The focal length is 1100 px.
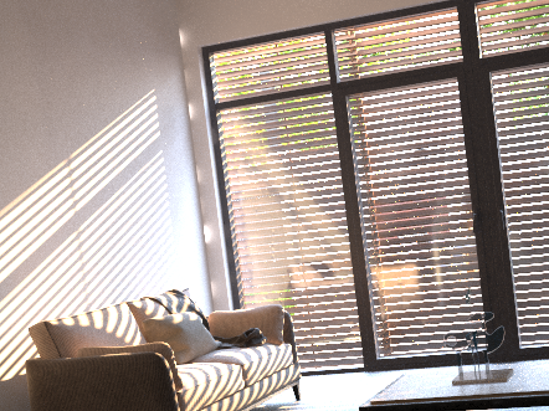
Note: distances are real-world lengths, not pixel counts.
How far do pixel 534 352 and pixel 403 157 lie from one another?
1.90m

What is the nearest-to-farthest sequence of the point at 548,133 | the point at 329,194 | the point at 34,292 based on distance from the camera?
the point at 34,292 → the point at 548,133 → the point at 329,194

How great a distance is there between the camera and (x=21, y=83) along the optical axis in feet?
23.1

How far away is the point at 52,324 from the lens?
6.35 metres

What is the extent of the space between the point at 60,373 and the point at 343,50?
4211 mm

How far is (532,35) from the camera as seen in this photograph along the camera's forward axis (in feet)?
28.7

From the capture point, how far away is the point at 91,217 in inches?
302

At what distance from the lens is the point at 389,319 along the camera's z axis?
917 centimetres

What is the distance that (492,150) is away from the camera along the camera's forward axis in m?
8.79

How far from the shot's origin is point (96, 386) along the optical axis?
20.0 feet

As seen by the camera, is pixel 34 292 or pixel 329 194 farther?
pixel 329 194

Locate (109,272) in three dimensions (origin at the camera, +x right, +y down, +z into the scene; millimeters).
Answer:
(-1173, 479, 7808)

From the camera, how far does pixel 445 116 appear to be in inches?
354

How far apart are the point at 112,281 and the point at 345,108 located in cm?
258

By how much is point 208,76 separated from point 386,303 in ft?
8.15

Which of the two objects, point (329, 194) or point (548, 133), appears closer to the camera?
point (548, 133)

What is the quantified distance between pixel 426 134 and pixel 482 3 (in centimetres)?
111

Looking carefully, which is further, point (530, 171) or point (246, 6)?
point (246, 6)

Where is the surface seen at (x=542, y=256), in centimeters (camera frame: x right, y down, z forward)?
(212, 41, 875)

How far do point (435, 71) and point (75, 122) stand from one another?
301 cm

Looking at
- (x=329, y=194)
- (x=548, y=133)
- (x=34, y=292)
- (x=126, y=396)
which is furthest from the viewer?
(x=329, y=194)

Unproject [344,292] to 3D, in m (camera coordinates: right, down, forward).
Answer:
(0.59, 0.74, 9.30)

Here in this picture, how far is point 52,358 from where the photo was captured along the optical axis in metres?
6.30
